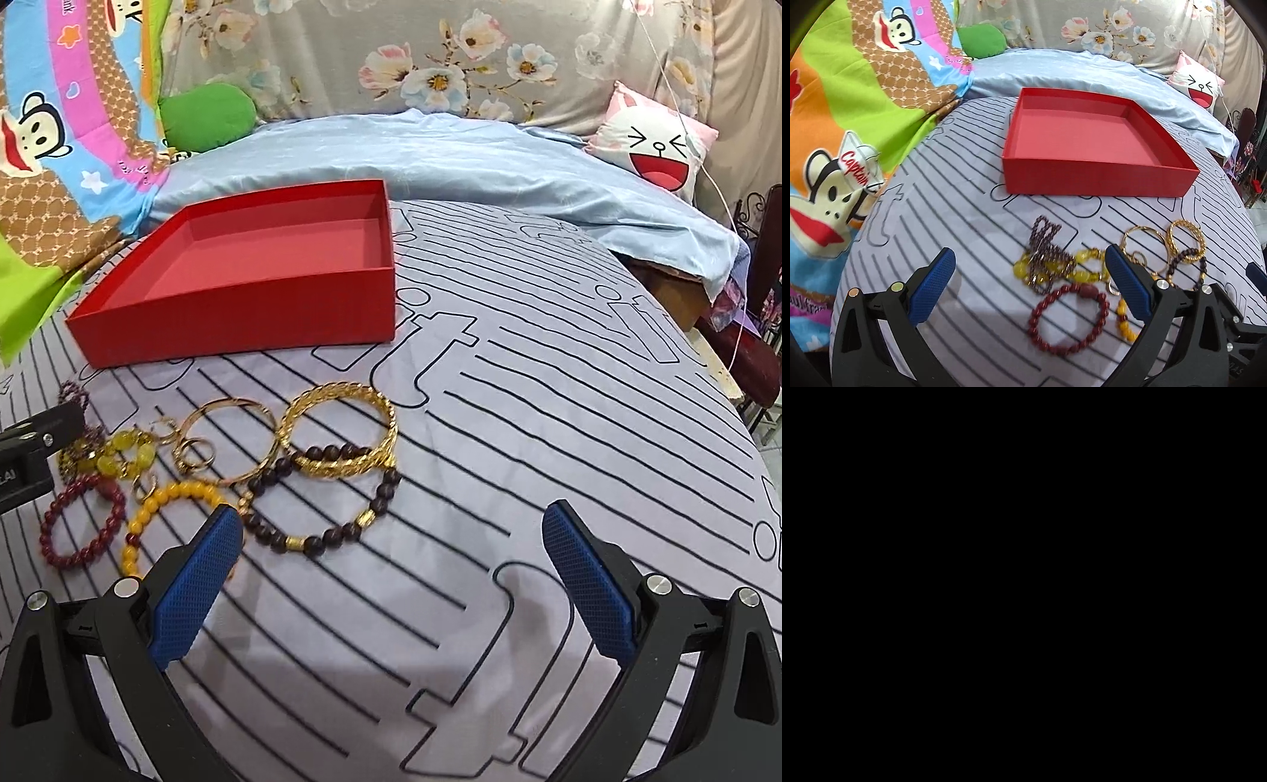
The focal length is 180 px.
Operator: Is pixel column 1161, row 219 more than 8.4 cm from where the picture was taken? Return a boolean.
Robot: True
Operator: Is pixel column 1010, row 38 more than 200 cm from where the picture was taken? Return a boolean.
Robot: False
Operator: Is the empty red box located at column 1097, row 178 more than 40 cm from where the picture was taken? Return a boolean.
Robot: False
